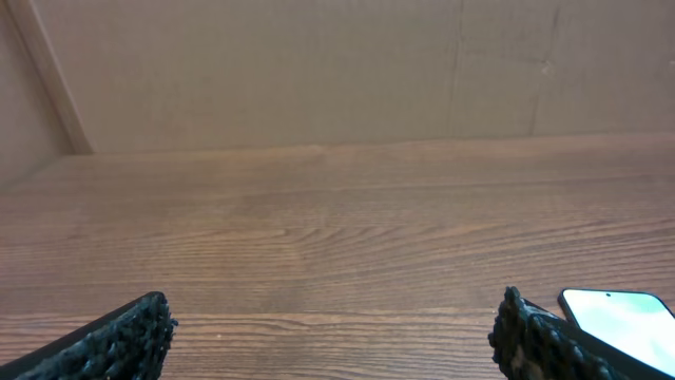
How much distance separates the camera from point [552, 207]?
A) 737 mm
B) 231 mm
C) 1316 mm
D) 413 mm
D
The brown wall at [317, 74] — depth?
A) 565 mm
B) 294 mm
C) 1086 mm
A
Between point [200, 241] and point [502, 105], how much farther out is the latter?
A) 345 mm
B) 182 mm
B
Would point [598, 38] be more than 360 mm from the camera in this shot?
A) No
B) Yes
B
